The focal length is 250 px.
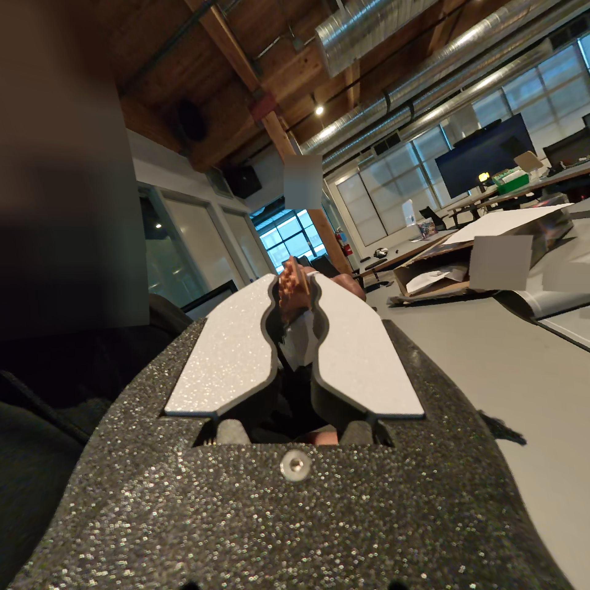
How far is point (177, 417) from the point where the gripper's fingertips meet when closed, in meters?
0.096

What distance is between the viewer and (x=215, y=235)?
3.383 metres

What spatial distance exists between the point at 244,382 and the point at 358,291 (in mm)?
236

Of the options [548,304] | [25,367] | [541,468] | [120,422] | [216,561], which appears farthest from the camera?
[548,304]

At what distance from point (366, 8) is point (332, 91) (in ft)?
7.164

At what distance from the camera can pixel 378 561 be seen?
3.9cm

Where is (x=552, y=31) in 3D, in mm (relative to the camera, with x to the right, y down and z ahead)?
(4605, -4715, 4429)

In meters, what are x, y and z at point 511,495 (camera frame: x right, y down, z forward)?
(0.043, 0.040, 0.049)

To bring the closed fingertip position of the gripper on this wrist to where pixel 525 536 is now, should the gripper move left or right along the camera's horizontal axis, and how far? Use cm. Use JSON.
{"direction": "right", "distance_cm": 4.2}

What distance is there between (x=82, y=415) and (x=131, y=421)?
0.709ft

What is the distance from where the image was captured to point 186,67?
2588 mm

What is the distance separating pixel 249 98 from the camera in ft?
9.950

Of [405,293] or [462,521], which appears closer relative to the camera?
[462,521]

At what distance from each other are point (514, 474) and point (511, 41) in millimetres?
6678

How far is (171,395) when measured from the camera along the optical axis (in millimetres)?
66

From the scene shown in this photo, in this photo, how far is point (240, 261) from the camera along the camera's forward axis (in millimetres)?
3521

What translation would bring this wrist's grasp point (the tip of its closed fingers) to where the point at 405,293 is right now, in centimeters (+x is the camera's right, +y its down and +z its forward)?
(28.1, 0.7, 48.7)

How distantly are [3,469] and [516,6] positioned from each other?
627.5 cm

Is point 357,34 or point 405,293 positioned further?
point 357,34

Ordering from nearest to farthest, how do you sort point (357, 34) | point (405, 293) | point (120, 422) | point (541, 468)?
point (120, 422), point (541, 468), point (405, 293), point (357, 34)

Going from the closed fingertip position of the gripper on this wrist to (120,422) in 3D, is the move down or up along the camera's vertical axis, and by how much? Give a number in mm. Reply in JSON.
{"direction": "down", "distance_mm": 41}

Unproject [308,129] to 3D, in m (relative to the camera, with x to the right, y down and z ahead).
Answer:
(0.253, -3.198, 4.793)

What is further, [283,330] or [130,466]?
[283,330]

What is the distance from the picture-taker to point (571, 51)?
15.885 ft

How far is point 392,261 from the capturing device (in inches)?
75.39

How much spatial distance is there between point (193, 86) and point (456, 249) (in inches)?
141.22

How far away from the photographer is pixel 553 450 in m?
0.165
